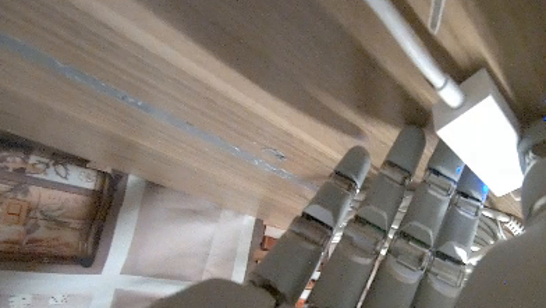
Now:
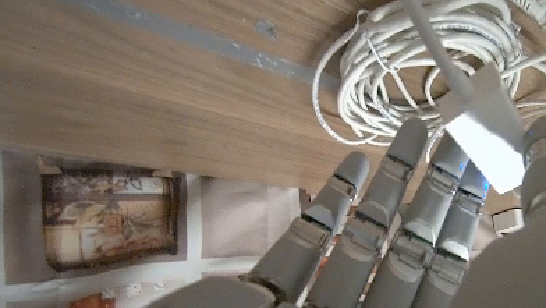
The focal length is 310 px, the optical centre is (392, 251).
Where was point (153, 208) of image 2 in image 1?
[76, 204]
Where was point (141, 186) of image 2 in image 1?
[67, 175]
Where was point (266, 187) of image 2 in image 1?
[220, 209]
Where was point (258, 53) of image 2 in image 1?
[258, 158]
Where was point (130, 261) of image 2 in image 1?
[25, 265]
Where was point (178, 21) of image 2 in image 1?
[179, 117]
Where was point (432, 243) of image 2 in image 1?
moved
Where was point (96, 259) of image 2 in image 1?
out of view
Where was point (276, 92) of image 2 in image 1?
[264, 178]
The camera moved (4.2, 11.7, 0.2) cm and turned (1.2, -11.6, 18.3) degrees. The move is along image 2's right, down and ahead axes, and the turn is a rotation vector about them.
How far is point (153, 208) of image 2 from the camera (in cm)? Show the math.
Same point in image 1: (76, 204)
Lens distortion: small
Corrected for the turn = (76, 204) rotated by (-1.2, 11.6, -18.3) degrees = (185, 294)
Disparity in y = 294 - 208 = 86 px
Pixels from centre = 294 - 251 = 43 px
Depth = (focal length · move down - pixels from centre · move ahead) / disparity = (310 · 11.7 - 43 · 0.2) / 86 = (3627 - 8.6) / 86 = 3618.4 / 86 = 42.1 cm
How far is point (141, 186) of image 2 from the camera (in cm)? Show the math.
Same point in image 1: (67, 175)
Lens distortion: small, but non-square pixels can throw off triangulation
Depth by eye ≈ 41.6 cm
